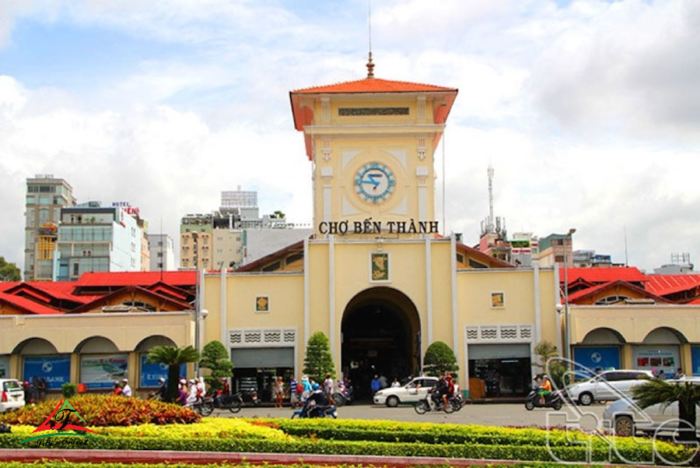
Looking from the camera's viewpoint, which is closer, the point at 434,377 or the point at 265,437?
the point at 265,437

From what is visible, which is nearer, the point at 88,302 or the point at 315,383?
the point at 315,383

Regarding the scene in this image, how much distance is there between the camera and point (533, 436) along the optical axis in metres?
20.0

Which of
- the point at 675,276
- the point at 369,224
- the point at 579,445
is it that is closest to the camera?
the point at 579,445

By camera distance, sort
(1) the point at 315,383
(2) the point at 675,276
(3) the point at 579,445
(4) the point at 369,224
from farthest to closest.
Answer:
1. (2) the point at 675,276
2. (4) the point at 369,224
3. (1) the point at 315,383
4. (3) the point at 579,445

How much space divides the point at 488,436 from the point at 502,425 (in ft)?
25.9

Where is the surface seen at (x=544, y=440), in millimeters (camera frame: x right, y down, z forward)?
(4174, 4416, 19594)

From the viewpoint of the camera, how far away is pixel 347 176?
49.2 m

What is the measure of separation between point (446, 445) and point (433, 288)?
25830 millimetres

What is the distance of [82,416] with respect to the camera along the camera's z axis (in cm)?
2081

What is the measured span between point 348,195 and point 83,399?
28536 millimetres

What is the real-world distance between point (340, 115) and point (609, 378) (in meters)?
20.1

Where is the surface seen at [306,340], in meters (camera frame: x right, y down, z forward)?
(-2.08, 5.13, 44.03)

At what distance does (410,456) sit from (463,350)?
2607 cm

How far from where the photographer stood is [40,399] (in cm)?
4319

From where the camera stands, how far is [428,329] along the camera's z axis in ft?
145

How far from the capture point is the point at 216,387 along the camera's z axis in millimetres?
41500

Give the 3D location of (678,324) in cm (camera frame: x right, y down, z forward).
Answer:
(1581, 434, 4400)

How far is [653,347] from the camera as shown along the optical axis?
44562 millimetres

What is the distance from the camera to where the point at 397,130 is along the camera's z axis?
1913 inches

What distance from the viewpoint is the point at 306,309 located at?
145 ft

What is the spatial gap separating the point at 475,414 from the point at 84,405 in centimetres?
1684
